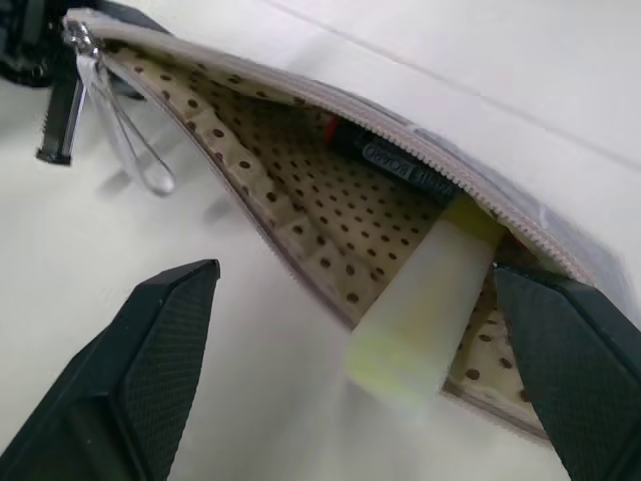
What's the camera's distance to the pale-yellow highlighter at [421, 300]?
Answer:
4.2 inches
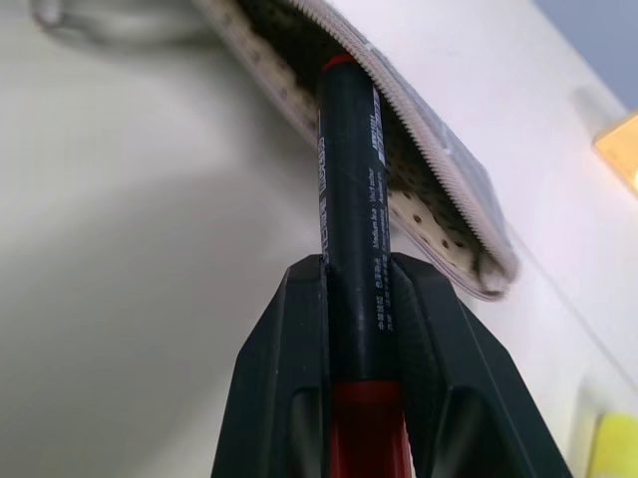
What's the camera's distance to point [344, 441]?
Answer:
3.0 inches
